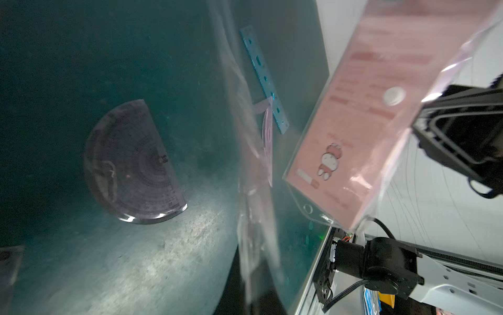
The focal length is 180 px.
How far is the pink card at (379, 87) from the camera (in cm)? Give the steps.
Physical size ≈ 7.2 cm
Edges: (340, 62), (417, 112)
Size in the image = √((417 − 340)² + (112 − 62)²) = 92 px
Distance from the camera = focal length × physical size ÷ size in the image = 180 × 7.2 ÷ 92 = 14.1 cm
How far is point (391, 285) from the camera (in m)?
0.317
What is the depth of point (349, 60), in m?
0.158
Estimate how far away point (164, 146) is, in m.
0.156
